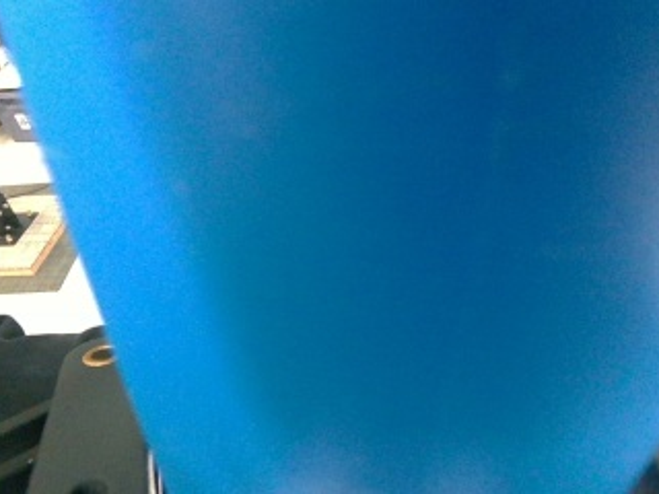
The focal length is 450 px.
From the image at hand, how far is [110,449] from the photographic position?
0.060 meters

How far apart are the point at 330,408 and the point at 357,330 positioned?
0.011 metres

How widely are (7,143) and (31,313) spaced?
1383 millimetres

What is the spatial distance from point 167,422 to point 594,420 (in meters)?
0.053

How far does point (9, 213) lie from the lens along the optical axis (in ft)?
4.952

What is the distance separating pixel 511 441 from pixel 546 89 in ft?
0.134

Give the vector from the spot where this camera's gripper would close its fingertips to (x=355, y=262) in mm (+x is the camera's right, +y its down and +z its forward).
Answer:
(0, -5, -72)

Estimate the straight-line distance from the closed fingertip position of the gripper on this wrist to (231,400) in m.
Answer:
0.065

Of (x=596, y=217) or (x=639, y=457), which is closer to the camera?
(x=596, y=217)

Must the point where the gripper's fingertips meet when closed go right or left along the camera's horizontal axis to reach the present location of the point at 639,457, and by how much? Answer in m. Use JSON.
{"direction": "right", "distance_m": 0.040}

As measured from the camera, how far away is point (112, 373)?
0.246 ft

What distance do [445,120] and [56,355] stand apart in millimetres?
411

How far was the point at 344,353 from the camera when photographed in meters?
0.046

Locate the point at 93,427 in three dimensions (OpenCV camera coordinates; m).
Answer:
(-0.035, 0.026, 0.063)

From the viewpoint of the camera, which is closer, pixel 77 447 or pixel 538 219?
pixel 538 219

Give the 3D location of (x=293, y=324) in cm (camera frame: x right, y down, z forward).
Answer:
(-0.4, 0.8, 4.4)

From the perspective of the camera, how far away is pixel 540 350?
47 millimetres

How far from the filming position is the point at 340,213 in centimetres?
3.9

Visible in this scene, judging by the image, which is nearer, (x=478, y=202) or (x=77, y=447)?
(x=478, y=202)

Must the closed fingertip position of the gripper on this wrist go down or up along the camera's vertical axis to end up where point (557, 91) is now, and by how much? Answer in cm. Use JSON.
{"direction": "up", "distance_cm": 1.8}

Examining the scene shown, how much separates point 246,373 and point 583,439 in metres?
0.043

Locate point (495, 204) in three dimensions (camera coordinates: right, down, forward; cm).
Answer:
(1.4, -0.4, 3.9)

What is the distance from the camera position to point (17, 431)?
70 millimetres

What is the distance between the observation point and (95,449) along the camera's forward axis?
60 millimetres

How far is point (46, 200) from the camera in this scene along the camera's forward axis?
1.688 m
